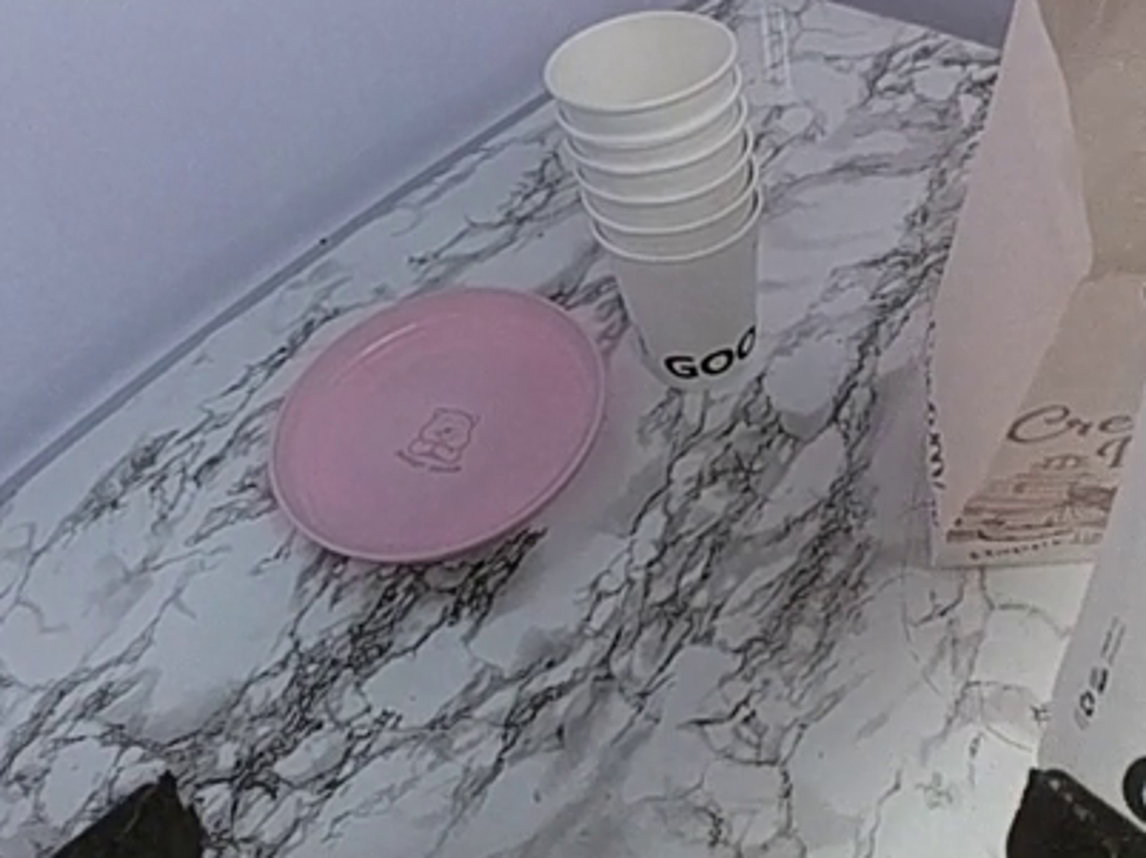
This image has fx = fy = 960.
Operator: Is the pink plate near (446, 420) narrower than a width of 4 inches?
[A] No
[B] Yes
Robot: A
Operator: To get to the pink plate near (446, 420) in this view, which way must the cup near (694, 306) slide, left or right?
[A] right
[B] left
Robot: B
